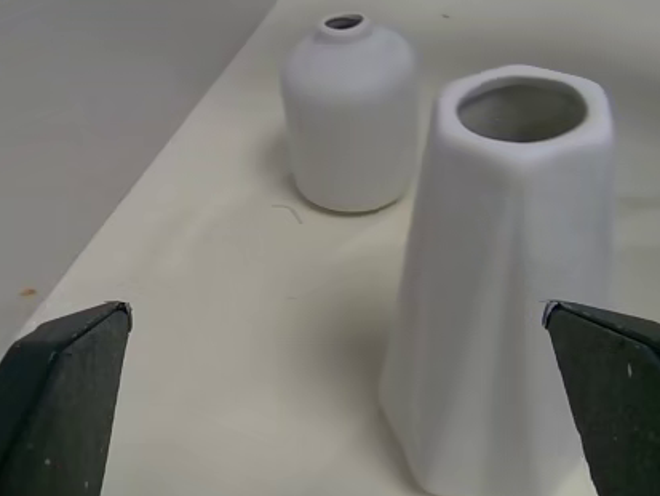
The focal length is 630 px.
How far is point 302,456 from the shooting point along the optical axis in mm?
243

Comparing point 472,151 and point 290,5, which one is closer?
point 472,151

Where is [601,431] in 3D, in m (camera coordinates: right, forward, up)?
(0.038, 0.090, -0.026)

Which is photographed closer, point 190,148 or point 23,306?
point 23,306

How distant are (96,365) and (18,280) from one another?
11.67 inches

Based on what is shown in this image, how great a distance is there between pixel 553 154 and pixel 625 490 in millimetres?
84

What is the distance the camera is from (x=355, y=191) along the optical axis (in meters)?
0.34

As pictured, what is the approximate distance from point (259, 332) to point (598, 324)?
21.6 cm

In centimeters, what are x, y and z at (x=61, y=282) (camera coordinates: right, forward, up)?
(-14.9, 33.8, -1.9)

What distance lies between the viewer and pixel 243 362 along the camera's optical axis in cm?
28.1

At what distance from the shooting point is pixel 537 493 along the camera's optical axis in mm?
221

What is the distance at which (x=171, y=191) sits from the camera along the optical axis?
1.272 ft

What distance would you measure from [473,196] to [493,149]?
1.2cm

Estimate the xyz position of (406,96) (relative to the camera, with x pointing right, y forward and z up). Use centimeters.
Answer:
(3.7, 32.0, 7.4)

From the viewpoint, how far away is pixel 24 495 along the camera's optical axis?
60 millimetres

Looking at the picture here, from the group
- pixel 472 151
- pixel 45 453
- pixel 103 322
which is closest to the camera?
pixel 45 453

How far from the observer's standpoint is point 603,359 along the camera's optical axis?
0.293 feet

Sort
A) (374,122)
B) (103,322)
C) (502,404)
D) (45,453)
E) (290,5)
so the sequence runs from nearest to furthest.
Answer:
(45,453) < (103,322) < (502,404) < (374,122) < (290,5)

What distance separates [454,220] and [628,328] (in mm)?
77

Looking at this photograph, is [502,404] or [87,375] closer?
[87,375]

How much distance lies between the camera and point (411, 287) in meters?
0.18

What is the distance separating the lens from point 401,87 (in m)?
0.31
